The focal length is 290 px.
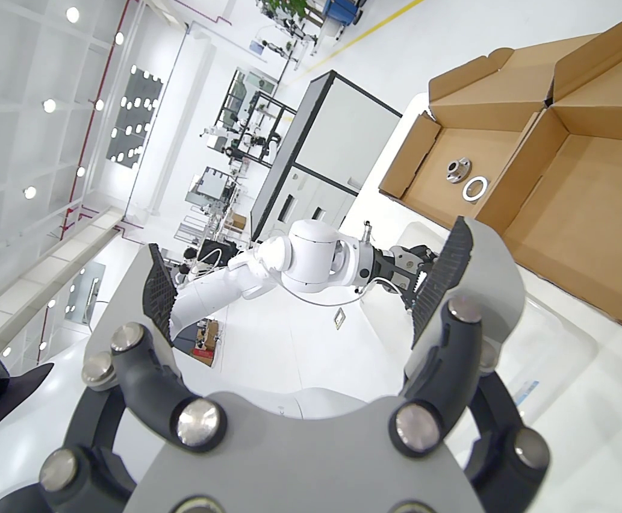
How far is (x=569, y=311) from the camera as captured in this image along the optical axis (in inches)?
13.55

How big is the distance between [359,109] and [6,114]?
4.449 meters

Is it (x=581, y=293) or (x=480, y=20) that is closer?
(x=581, y=293)

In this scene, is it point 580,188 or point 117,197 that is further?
point 117,197

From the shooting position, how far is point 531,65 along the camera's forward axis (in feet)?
1.845

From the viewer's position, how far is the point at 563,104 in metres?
0.354

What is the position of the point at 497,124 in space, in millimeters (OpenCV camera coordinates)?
(350, -246, 511)

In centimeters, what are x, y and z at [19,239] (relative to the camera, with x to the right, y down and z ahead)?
(-449.3, -23.4, 420.3)

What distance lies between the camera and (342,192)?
1189 millimetres

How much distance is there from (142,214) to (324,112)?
5.913 m

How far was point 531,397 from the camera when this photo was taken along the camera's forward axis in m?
0.354

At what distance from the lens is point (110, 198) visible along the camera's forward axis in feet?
18.296

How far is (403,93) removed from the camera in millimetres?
2483

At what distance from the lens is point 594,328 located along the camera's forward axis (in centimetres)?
31.7

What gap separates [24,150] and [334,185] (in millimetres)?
4793

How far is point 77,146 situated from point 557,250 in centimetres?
636.9

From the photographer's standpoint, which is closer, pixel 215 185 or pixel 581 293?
pixel 581 293
